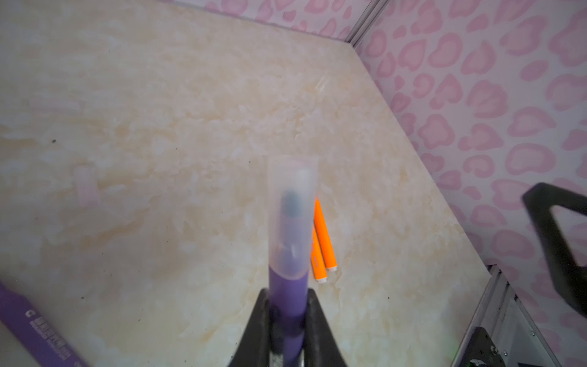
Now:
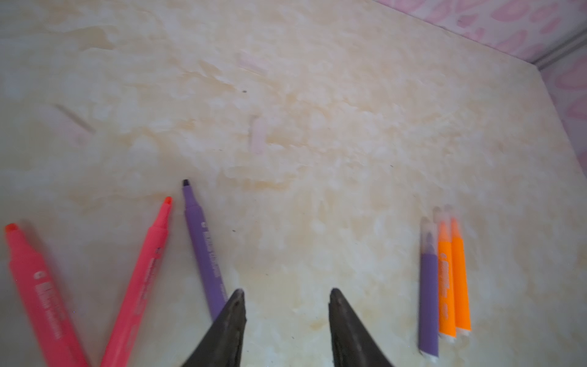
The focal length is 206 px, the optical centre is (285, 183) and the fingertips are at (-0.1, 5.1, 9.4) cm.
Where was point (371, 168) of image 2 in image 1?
[230, 171]
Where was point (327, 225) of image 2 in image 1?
[197, 241]
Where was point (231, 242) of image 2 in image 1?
[82, 310]
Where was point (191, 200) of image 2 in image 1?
[4, 294]
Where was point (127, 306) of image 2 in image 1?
out of view
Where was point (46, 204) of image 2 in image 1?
out of view
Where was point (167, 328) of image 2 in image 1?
out of view
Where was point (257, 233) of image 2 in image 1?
[116, 285]
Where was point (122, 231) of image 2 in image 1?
out of view
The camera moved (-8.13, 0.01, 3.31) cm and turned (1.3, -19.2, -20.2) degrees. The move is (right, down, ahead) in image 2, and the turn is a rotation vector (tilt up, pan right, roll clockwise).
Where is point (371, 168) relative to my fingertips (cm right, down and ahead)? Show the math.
In image 1: (230, 171)
Lens distortion: small
With the camera's turn undone = (230, 171) rotated by (-1.3, 19.2, 20.2) degrees = (305, 170)
Disparity in x = 305 - 371 = -66 px
Pixels from centre = 305 - 285 = 20 px
Depth = (focal length * move right - pixels from centre * move ahead) / disparity = (206 * (-8.13) - 20 * 3.31) / (-66) = (-1674.78 - 66.2) / (-66) = -1740.98 / (-66) = 26.4 cm
Right of the camera: about 11.0 cm
Down from the camera: about -1.7 cm
Offset = (right, down, depth) - fingertips = (11.0, -1.7, 26.4) - (-0.1, 5.1, 9.4) = (11.1, -6.8, 17.0) cm
Is that point where the fingertips would close? no
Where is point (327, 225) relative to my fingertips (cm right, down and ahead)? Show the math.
In image 1: (197, 241)
Lens distortion: small
With the camera's turn undone = (197, 241) rotated by (-1.3, 19.2, 20.2) degrees = (256, 221)
Disparity in x = 256 - 327 = -71 px
Pixels from centre = 256 - 285 = -29 px
Depth = (focal length * move right - pixels from centre * move ahead) / disparity = (206 * (-8.13) - (-29) * 3.31) / (-71) = (-1674.78 - (-95.99)) / (-71) = -1578.79 / (-71) = 22.2 cm
Right of the camera: about 4.5 cm
Down from the camera: about 4.3 cm
Offset = (right, down, depth) - fingertips = (4.5, 4.3, 22.2) - (-0.1, 5.1, 9.4) = (4.6, -0.8, 12.8) cm
Is that point where the fingertips would close? no
